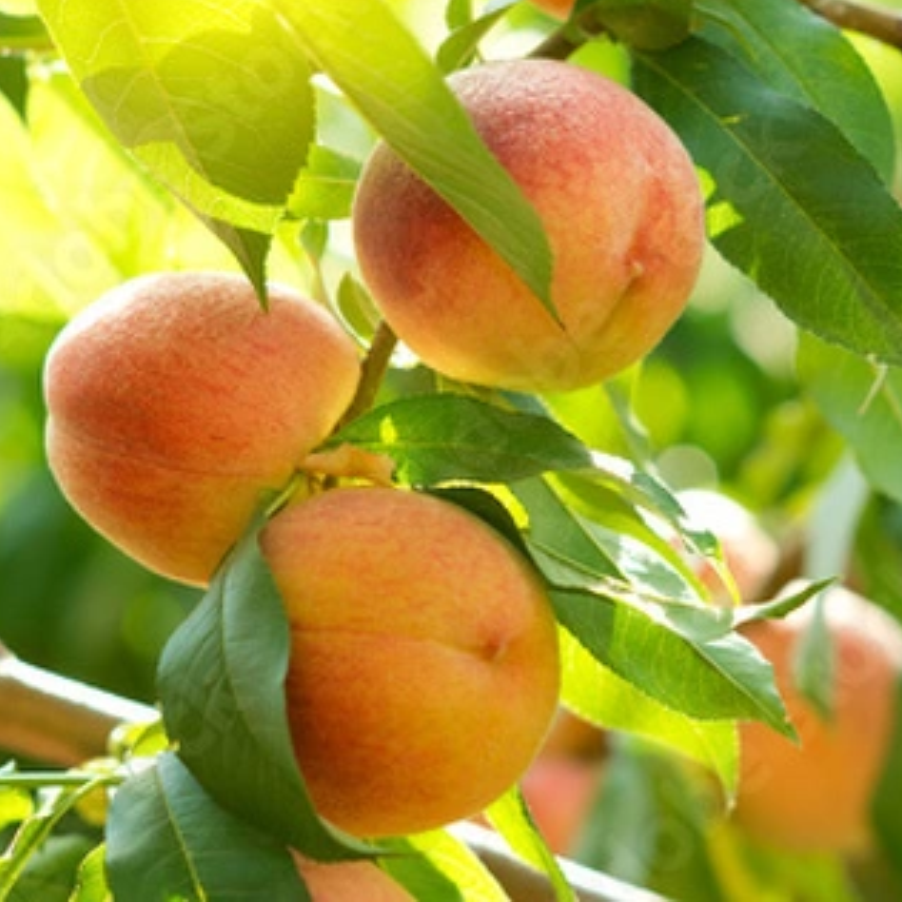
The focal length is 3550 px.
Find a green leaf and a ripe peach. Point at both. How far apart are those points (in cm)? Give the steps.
Green leaf: at (172, 52), depth ~ 69.2 cm
Ripe peach: at (409, 657), depth ~ 69.5 cm
Gap across the image ~ 12.7 cm
Depth gap = 69.5 - 69.2 = 0.3 cm
Straight-line distance = sqrt(gap across the image**2 + depth gap**2) = sqrt(12.7**2 + 0.3**2) = 12.7 cm
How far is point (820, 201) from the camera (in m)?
0.742
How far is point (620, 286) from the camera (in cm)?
71.0
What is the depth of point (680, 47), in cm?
77.4
